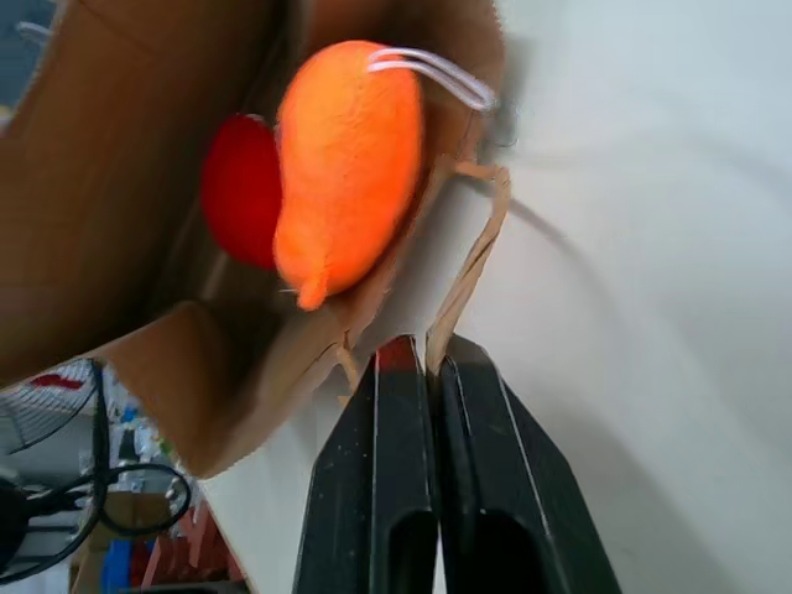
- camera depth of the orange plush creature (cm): 15.4
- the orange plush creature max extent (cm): 8.3
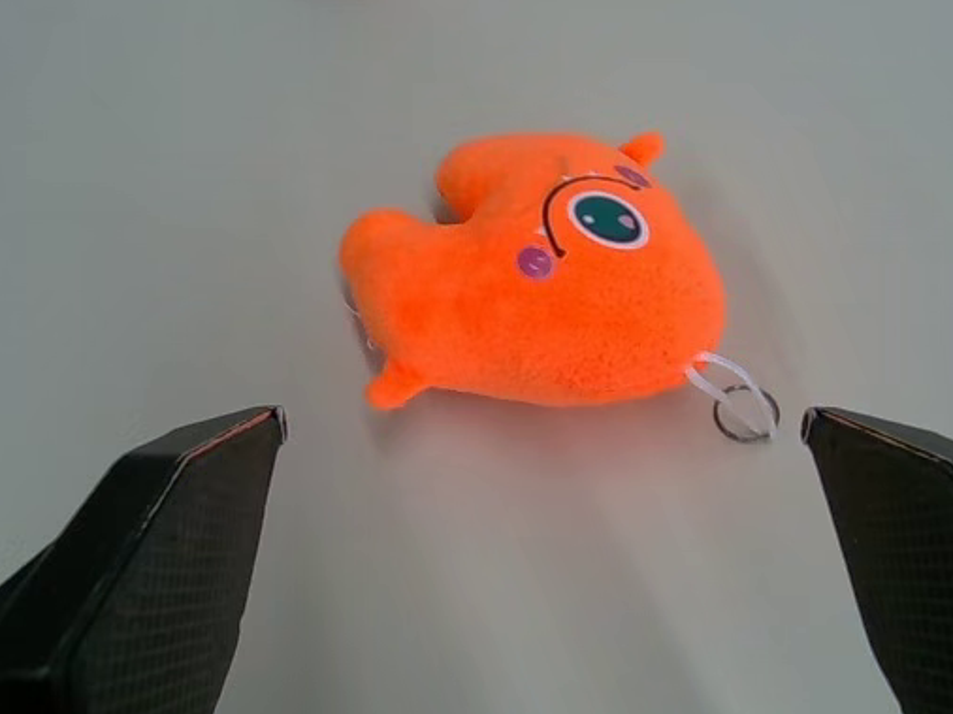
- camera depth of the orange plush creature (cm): 18.5
